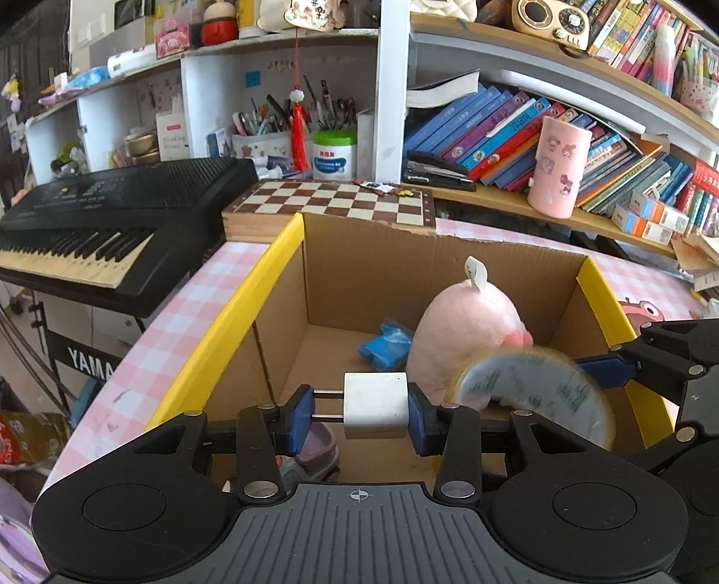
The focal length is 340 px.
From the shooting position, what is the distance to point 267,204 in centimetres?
43.0

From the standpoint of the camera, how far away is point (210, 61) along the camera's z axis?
0.516 metres

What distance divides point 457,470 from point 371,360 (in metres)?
0.205

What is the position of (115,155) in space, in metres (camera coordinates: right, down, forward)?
(-0.688, -0.431, 0.674)

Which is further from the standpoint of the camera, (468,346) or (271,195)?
(271,195)

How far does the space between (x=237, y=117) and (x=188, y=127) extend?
0.108 metres

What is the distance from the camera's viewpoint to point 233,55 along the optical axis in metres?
0.580

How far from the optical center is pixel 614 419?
151mm

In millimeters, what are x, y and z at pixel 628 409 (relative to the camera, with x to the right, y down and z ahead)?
(152, 57, 140)

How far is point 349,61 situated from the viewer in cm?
60.2

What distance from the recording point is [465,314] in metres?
0.189

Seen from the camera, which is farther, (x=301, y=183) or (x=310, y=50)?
(x=310, y=50)

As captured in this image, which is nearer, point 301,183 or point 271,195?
point 271,195

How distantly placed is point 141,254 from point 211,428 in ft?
1.307

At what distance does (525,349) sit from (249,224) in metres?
0.374

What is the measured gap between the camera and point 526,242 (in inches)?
18.78

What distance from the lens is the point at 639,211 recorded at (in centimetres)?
45.1
